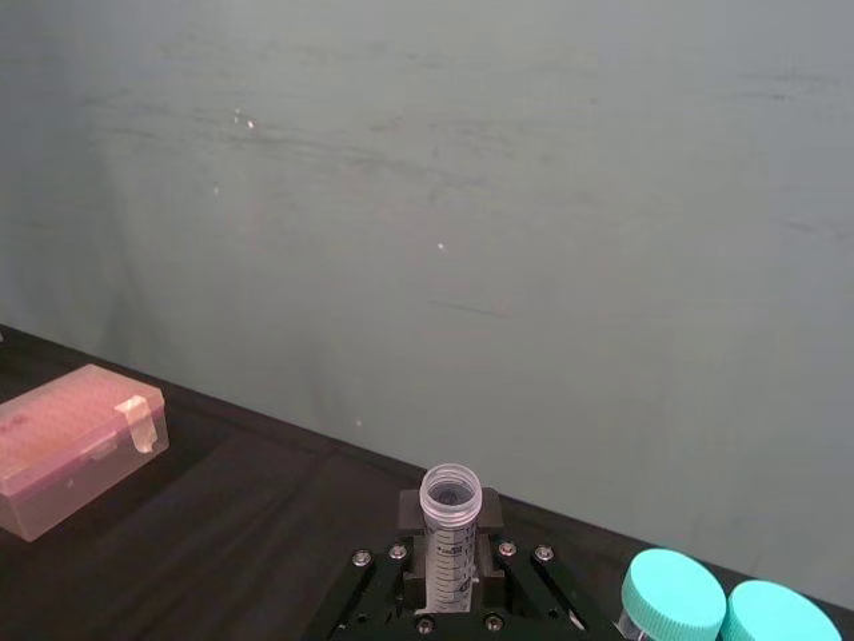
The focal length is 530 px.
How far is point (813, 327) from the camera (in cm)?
56.4
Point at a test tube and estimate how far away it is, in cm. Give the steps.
Location: (451, 497)
Opposite edges: (426, 538), (475, 538)
Apparent size = 475 - 426 = 49 px
Physical size ≈ 1.4 cm
Depth = focal length * physical size / apparent size = 530 * 1.4 / 49 = 15.1 cm
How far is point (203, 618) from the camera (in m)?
0.300
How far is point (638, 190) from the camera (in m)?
0.582
